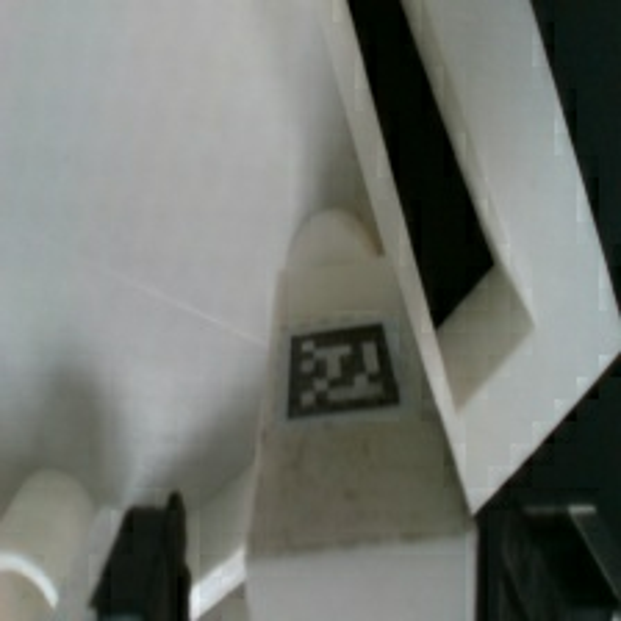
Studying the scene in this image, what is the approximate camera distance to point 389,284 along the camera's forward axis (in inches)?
4.42

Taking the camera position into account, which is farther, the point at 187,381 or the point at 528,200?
the point at 187,381

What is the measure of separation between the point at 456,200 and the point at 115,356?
0.116m

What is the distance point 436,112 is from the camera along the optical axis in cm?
13.2

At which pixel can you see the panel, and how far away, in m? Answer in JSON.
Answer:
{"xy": [140, 223], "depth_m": 0.138}

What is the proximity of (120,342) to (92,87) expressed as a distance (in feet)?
0.153

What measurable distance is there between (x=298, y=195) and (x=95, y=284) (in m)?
0.068

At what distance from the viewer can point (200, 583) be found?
152 mm

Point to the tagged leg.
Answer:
[342,370]

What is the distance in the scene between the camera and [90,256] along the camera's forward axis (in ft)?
0.461

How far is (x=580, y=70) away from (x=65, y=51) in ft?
0.500

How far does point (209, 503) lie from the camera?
0.160 metres

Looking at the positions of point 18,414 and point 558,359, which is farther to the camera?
point 18,414

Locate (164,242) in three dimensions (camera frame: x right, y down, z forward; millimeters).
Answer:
(-48, -11, 140)

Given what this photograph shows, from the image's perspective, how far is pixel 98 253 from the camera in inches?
5.53

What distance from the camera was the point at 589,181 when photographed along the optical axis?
13.9 cm

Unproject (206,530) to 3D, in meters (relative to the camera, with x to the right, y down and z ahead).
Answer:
(-0.039, 0.045, 0.157)

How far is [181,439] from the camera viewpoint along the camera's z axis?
15.5 centimetres
